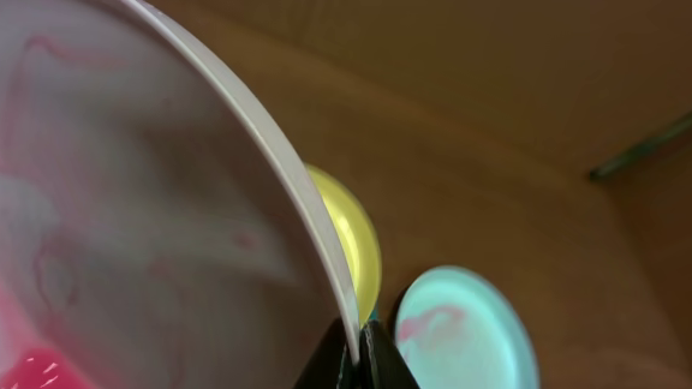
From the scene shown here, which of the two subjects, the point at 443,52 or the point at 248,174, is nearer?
the point at 248,174

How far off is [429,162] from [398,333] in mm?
275

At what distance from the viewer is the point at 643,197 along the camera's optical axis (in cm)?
71.0

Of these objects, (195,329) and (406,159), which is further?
(406,159)

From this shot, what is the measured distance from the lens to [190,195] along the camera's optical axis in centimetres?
11.7

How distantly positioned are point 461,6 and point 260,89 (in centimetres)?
29.5

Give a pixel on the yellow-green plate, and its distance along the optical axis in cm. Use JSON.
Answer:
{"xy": [358, 258], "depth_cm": 38.1}

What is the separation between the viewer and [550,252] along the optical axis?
0.59 meters

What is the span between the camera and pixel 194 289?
127mm

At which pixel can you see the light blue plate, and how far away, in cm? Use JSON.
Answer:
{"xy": [467, 342], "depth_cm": 42.0}

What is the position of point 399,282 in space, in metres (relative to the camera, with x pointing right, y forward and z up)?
(0.059, 0.425, -0.097)

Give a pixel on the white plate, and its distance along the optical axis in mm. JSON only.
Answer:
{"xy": [131, 223], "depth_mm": 130}

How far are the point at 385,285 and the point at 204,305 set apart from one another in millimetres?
304

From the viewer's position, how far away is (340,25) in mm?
556

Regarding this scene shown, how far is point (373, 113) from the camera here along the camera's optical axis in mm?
571

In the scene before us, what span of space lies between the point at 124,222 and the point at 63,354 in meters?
0.06

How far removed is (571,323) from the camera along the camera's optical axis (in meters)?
0.52

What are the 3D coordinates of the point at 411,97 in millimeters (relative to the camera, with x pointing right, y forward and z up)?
(108, 642, 159)

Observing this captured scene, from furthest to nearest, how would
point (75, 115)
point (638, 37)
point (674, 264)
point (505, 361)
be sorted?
point (674, 264) → point (638, 37) → point (505, 361) → point (75, 115)

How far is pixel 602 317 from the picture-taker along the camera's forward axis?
56.4 cm
